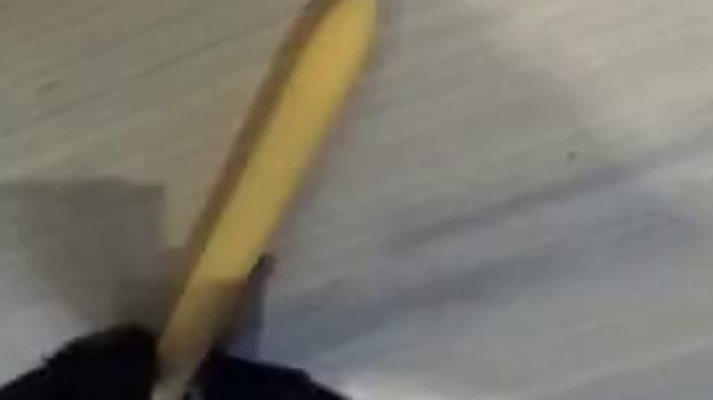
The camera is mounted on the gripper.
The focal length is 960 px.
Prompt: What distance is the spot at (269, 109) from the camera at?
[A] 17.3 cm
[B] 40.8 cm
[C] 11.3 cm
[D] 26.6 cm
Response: A

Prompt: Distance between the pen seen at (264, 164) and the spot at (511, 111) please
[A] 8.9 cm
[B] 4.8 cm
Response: B

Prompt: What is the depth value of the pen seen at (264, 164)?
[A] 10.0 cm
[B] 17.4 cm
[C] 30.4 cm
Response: B

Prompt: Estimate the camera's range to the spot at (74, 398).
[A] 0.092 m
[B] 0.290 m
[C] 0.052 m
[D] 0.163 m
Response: D

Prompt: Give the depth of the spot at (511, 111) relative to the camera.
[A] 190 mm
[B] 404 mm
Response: A

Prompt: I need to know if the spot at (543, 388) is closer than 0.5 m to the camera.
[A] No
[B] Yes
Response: B

